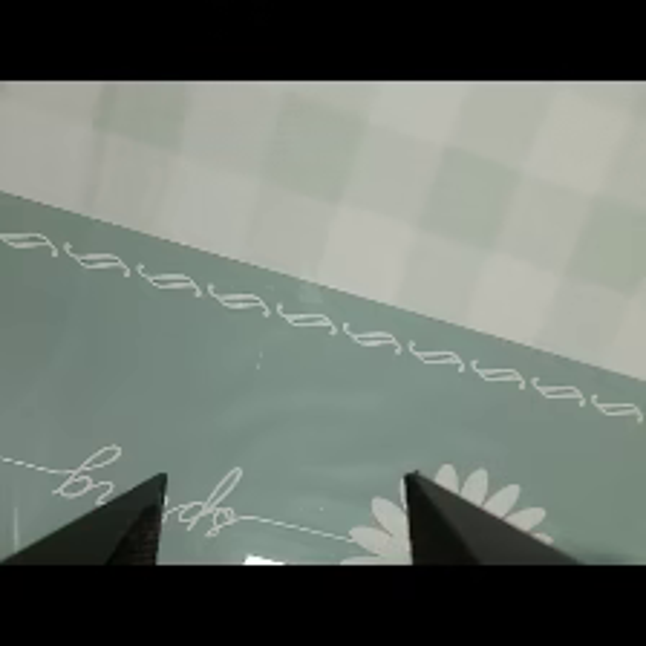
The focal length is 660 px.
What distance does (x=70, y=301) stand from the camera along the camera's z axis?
329 millimetres

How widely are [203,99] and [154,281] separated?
0.291 ft

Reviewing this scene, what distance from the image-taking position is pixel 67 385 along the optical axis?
0.341 metres

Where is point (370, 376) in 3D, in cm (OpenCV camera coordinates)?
(4.8, 0.9, 35.3)

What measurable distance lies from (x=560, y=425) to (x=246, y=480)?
0.584 ft

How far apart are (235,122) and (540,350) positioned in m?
0.198

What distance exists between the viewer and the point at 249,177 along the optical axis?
1.032 ft

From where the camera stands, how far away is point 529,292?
34.4 centimetres

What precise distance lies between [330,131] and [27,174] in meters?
0.143

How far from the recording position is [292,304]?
13.29 inches

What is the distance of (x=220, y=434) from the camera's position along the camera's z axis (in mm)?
355

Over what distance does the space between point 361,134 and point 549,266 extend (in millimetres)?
119

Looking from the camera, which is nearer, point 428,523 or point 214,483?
point 428,523

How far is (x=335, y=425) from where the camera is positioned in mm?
360

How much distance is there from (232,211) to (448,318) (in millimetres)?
125

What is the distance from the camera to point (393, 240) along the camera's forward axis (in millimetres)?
330

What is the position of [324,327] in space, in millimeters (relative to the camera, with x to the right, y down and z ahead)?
(23, -17, 343)

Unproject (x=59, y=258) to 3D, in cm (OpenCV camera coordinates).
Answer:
(-10.8, -4.9, 32.1)

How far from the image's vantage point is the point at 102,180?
0.311 metres

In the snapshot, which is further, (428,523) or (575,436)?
(575,436)
